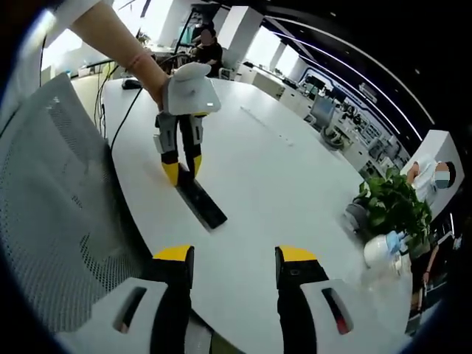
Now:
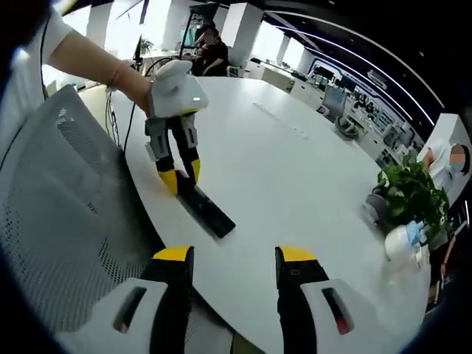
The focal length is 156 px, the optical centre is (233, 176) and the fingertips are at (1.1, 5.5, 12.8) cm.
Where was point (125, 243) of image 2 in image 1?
[107, 239]
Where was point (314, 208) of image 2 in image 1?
[295, 213]
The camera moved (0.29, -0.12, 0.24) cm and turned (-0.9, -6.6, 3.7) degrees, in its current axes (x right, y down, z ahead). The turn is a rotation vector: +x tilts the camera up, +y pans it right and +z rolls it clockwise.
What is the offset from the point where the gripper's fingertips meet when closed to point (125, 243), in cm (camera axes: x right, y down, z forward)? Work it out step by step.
Match in image 1: (107, 239)
Lens distortion: too large to triangulate
Estimated depth ~ 18.2 cm
Right of the camera ~ -16.7 cm
Down from the camera ~ 10.4 cm
Offset = (right, down, depth) - fingertips = (-16.7, 10.4, 18.2) - (1.1, 5.5, 12.8) = (-17.8, 4.9, 5.4) cm
Between the fingers? no
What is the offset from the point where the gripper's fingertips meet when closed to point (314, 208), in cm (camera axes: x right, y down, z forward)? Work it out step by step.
Match in image 1: (295, 213)
Lens distortion: too large to triangulate
Estimated depth ~ 32.7 cm
Right of the camera ~ 19.1 cm
Down from the camera ~ 7.5 cm
Offset = (right, down, depth) - fingertips = (19.1, 7.5, 32.7) - (1.1, 5.5, 12.8) = (18.0, 2.0, 19.9) cm
Between the fingers? no
